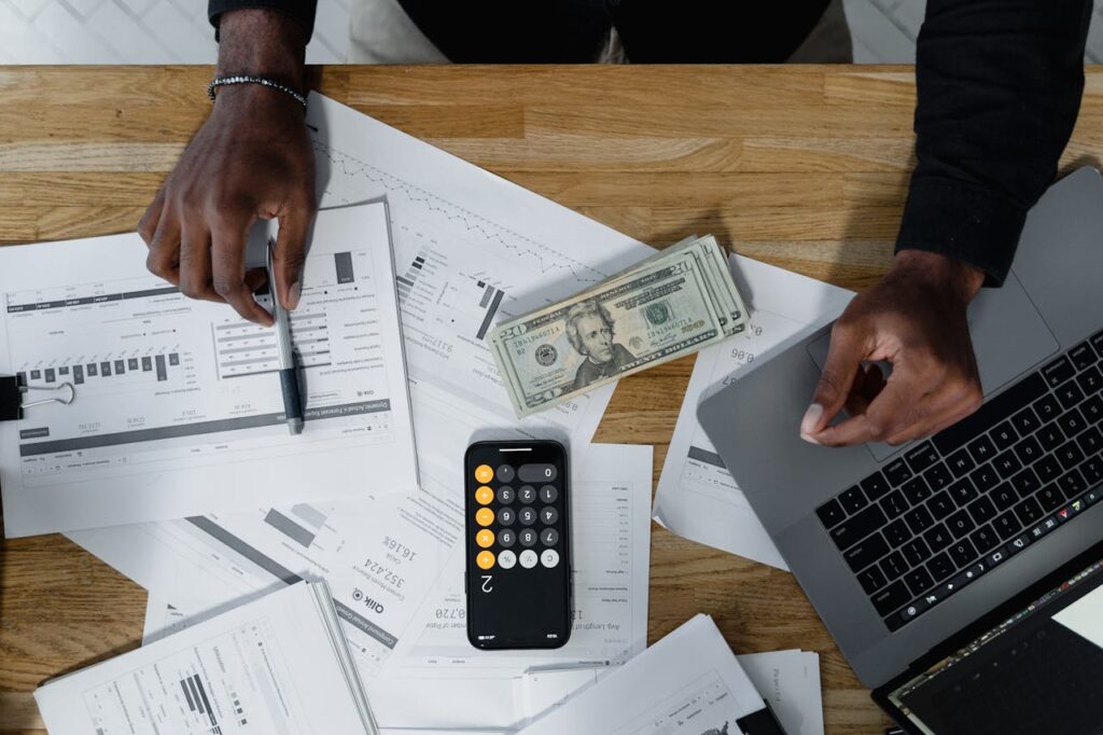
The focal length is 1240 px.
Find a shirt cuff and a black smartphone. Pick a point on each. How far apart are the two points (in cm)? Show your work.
Shirt cuff: pixel (962, 225), depth ≈ 84.3 cm
Black smartphone: pixel (516, 544), depth ≈ 88.6 cm
Gap in the image plane ≈ 37.6 cm
Depth gap = 88.6 − 84.3 = 4.3 cm
Total distance = √(gap in the image plane² + depth gap²) = √(37.6² + 4.3²) = 37.8 cm
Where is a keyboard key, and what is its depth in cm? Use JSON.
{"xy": [990, 415], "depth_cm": 87.4}
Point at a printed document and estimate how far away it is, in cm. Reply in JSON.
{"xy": [223, 677], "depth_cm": 88.5}
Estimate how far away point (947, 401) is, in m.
0.845
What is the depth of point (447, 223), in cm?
90.2
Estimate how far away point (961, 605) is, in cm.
86.2
